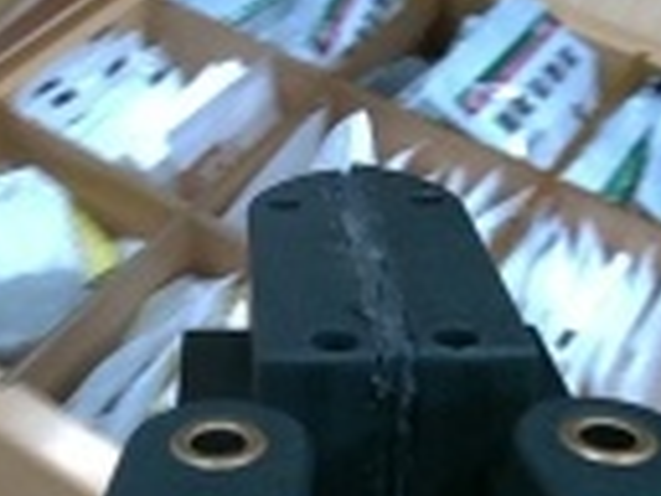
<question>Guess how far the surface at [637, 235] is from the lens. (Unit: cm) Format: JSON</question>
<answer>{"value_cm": 30.0}</answer>
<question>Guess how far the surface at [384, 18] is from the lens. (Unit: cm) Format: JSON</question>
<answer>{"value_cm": 36.5}</answer>
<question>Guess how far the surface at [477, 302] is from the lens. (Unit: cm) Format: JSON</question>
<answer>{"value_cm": 9.7}</answer>
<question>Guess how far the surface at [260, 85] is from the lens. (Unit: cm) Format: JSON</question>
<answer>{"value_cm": 33.3}</answer>
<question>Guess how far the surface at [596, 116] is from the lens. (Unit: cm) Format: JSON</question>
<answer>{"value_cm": 33.4}</answer>
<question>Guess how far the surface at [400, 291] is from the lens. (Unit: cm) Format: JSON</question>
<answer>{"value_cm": 9.9}</answer>
